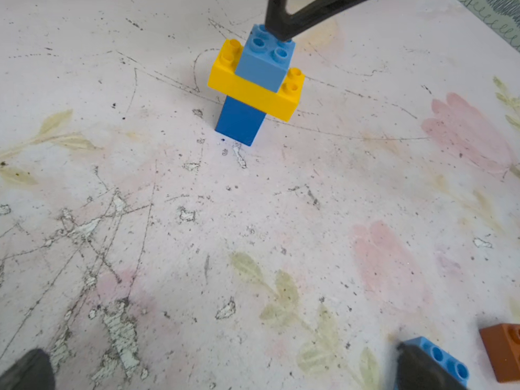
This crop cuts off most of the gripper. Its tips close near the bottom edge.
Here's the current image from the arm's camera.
Prompt: For the hand to aim right at the square blue brick at (264,64), up or down according to its camera?
A. down B. up
Response: B.

Prompt: How far to the side of the end effector does the square blue brick at (264,64) lie?
A. left by 2.6 cm B. right by 2.6 cm
Response: B.

Prompt: i need the depth for the square blue brick at (264,64)
A. 129.4 cm B. 22.8 cm C. 72.5 cm D. 40.6 cm
Response: B.

